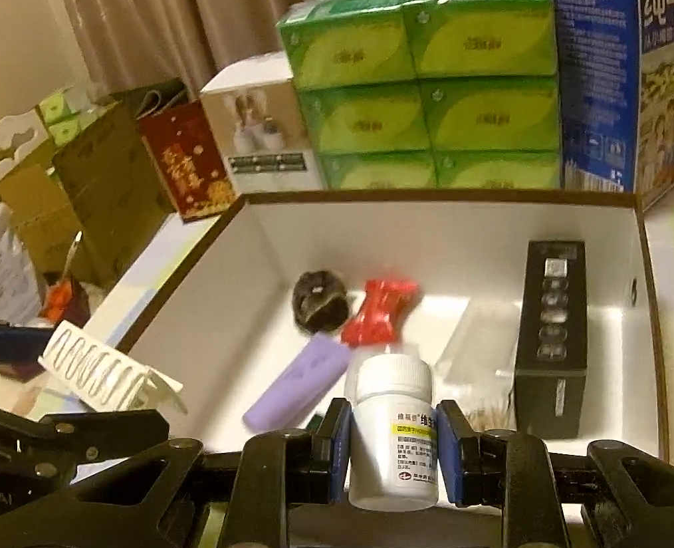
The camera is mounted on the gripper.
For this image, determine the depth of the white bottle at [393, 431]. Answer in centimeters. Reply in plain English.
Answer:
Somewhere near 12.4 centimeters.
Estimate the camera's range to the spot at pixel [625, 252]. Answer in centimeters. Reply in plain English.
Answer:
33.5 centimeters or so.
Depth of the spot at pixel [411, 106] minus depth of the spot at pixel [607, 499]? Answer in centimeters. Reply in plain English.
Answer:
The spot at pixel [411, 106] is 40.5 centimeters farther back.
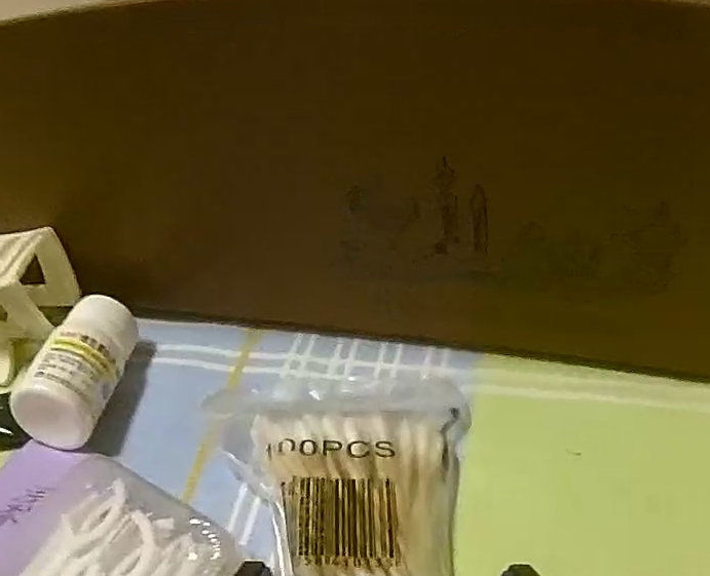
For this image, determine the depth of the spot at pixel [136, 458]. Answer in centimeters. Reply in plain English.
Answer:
Somewhere near 22.3 centimeters.
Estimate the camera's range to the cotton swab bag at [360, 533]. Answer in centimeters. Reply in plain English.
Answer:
16.3 centimeters or so.
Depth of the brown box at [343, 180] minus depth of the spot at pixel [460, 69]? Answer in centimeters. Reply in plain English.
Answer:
The brown box at [343, 180] is 3.4 centimeters farther back.
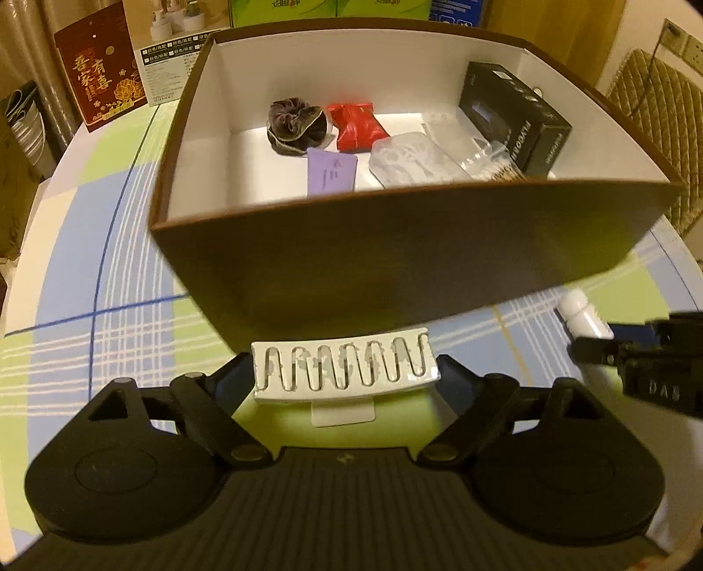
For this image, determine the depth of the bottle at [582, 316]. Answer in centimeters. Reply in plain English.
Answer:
Somewhere near 18.2 centimeters.
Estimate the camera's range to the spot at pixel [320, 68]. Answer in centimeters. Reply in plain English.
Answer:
26.7 centimeters or so.
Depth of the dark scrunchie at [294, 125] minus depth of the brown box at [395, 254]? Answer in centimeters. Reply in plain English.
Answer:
The dark scrunchie at [294, 125] is 13.5 centimeters farther back.
